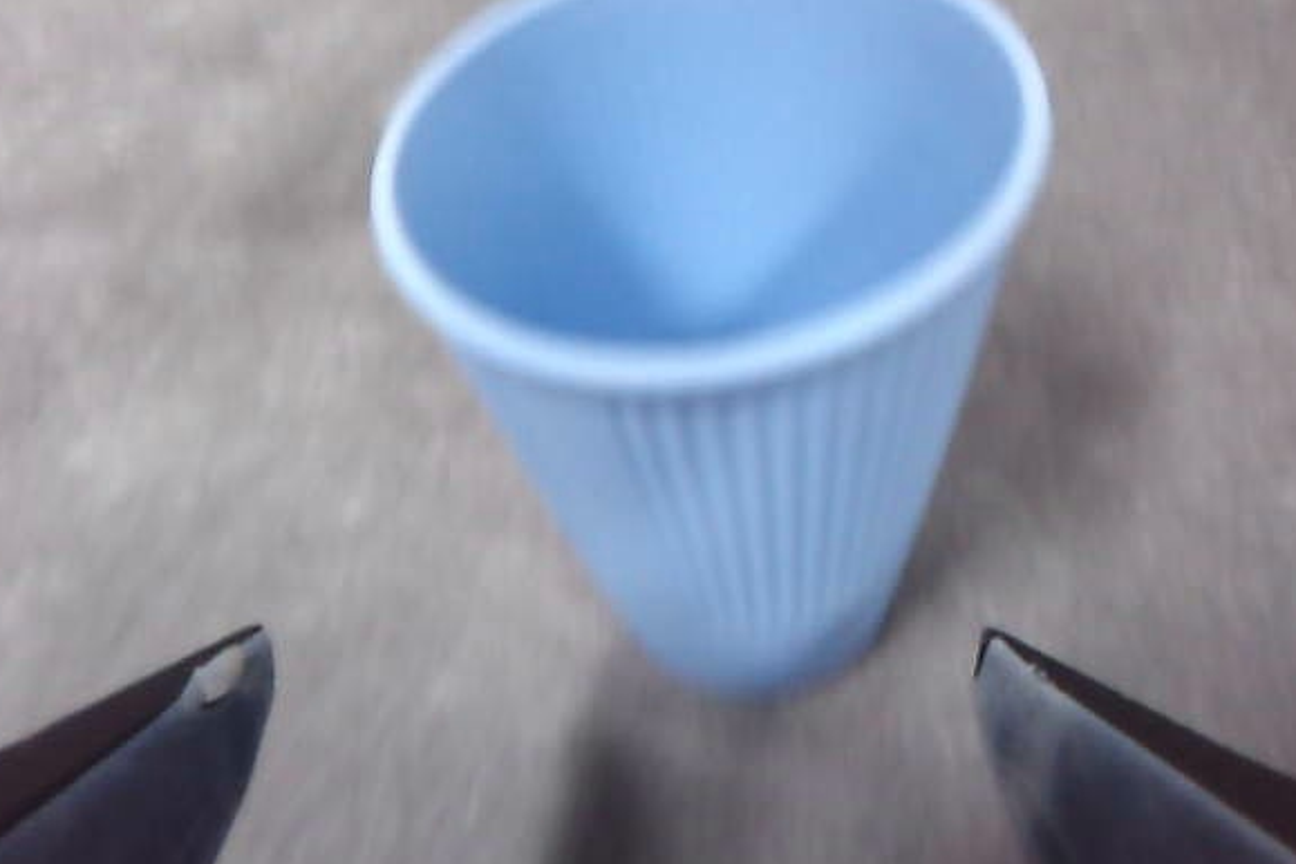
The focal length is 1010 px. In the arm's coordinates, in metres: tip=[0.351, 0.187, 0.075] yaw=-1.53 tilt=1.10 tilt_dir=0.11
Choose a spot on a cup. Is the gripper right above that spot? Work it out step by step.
Cup: pixel (703, 193)
Spot straight below the gripper: (670, 827)
Error right in the picture ≈ 0.014 m
Error up in the picture ≈ 0.079 m
Picture right, in the arm's axes = (cos(yaw), sin(yaw)) = (cos(-1.53), sin(-1.53)) = (0.041, -0.999)
Picture up, in the arm's axes = (-sin(yaw), cos(yaw)) = (0.999, 0.041)
Move = error right × picture right + error up × picture up = 0.014 × (0.041, -0.999) + 0.079 × (0.999, 0.041) = (0.079, -0.011) m
Goal = tip + move = (0.351, 0.187) + (0.079, -0.011) = (0.430, 0.176) m
Length of the move = √(0.079² + (-0.011)²) = 0.080 m
Lined up (within 0.02 m)? 0.080 ≥ 0.02, so no
